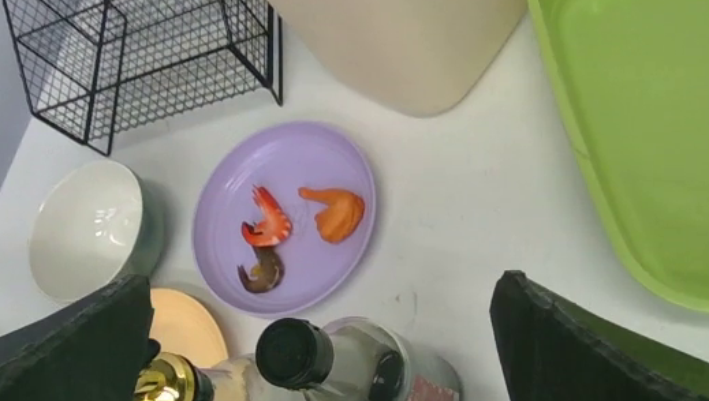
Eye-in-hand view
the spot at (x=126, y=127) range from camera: 28 inches
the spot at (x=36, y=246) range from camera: 24 inches
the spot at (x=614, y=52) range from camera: 20 inches
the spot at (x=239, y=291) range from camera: 22 inches
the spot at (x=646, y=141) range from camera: 19 inches
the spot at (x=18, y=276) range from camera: 27 inches
